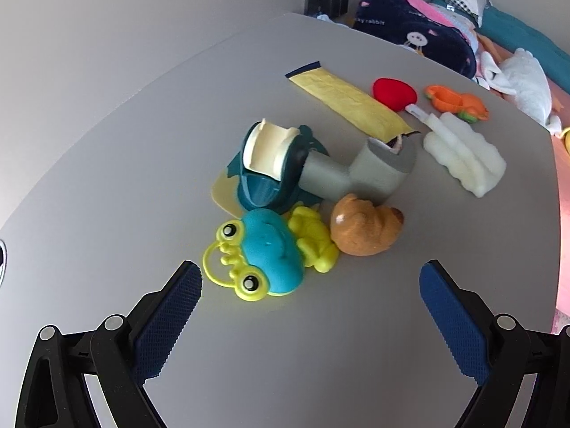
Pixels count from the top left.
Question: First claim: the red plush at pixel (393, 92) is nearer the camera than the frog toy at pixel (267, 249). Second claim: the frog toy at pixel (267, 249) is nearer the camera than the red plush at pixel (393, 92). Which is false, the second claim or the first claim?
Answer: The first claim

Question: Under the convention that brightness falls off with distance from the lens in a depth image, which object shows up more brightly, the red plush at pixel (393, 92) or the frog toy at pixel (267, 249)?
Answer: The frog toy

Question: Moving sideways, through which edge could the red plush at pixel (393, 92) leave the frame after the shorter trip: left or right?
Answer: Right

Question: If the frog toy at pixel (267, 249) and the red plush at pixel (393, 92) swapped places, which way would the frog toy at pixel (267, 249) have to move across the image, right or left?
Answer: Right

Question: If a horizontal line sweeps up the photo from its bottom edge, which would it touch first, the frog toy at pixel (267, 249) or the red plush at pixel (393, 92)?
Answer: The frog toy

